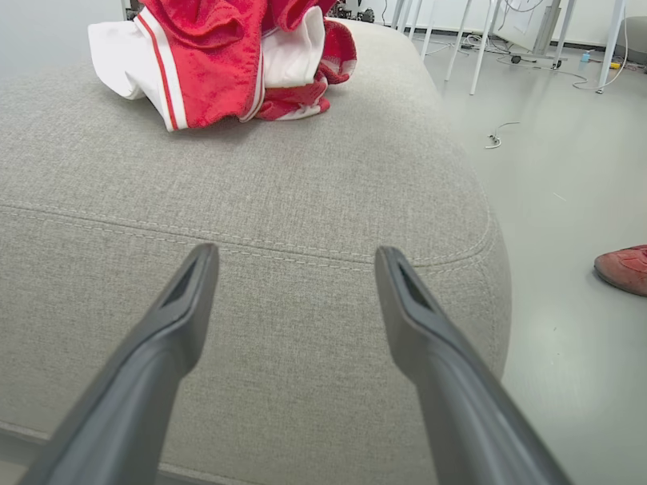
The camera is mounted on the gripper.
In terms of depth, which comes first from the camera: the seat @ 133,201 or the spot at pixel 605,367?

The seat @ 133,201 is the nearer one.

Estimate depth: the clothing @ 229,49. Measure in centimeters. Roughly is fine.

Its depth is about 26 centimeters.

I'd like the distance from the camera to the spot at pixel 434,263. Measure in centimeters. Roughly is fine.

Somewhere near 23 centimeters.

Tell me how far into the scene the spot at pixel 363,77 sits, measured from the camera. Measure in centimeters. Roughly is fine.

The spot at pixel 363,77 sits about 44 centimeters away.

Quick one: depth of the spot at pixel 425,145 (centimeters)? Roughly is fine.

Maybe 31 centimeters.

